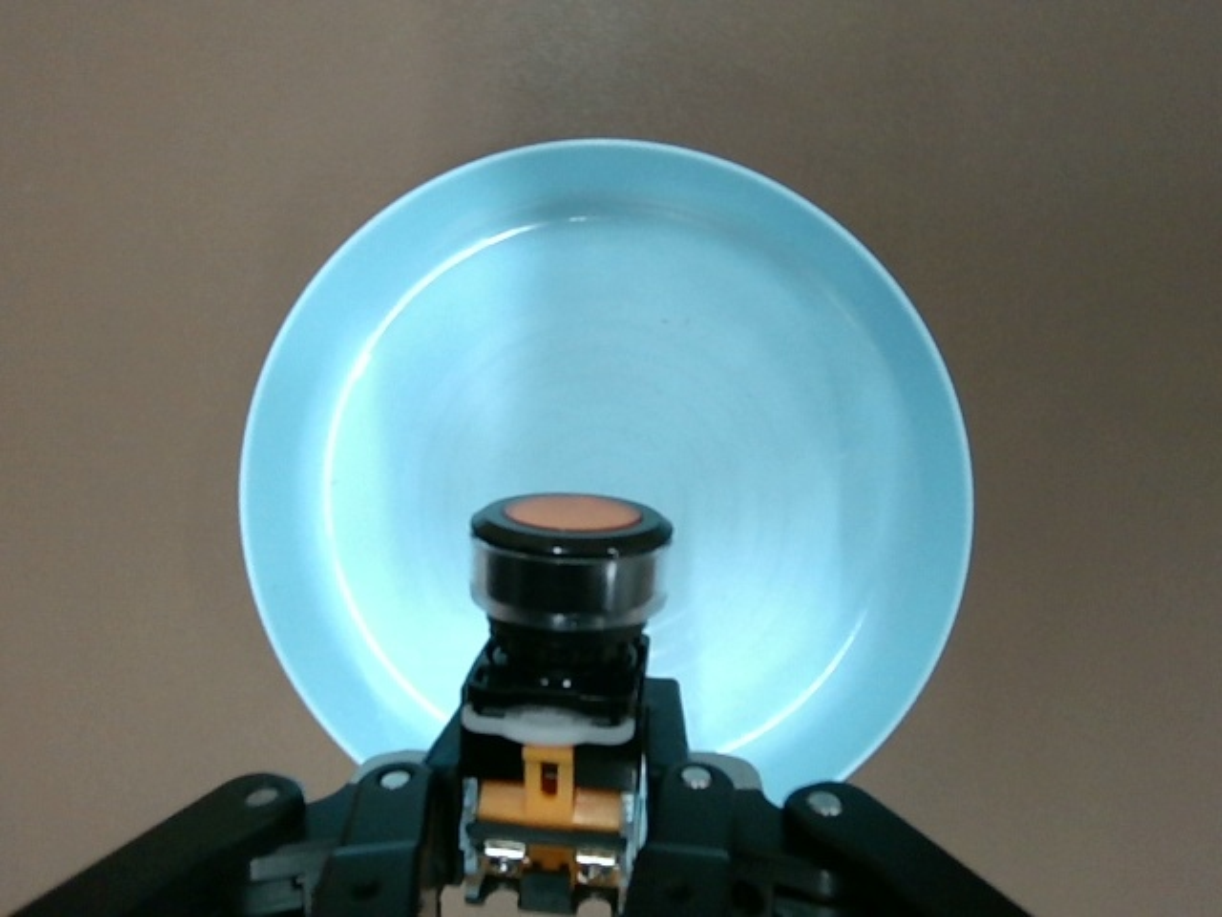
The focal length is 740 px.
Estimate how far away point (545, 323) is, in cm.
19.1
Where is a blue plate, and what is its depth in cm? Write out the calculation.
Location: (631, 319)
Edges: (249, 427), (971, 494)
Size in the image = sqrt((971 - 249)^2 + (494 - 427)^2) = 725 px
Real size ≈ 18.2 cm
Depth = focal length * real size / size in the image = 740 * 18.2 / 725 = 18.6 cm
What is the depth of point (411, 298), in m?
0.189
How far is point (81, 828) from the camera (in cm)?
22.6
